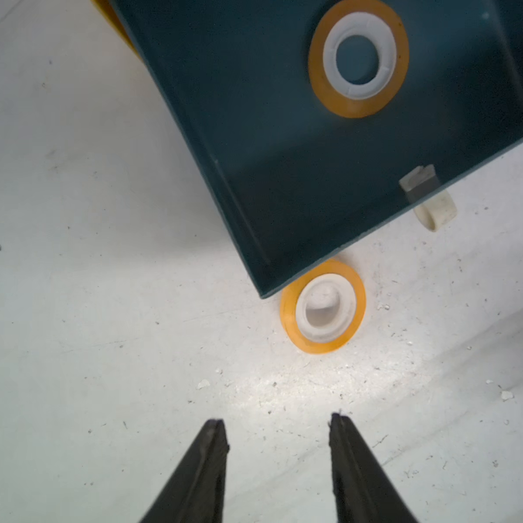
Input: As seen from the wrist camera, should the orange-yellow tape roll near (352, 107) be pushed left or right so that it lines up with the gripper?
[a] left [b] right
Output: a
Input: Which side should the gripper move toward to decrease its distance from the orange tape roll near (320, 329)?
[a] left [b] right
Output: b
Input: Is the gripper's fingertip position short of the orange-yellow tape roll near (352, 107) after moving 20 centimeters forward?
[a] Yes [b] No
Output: b
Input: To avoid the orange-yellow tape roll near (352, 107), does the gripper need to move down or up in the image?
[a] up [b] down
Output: b
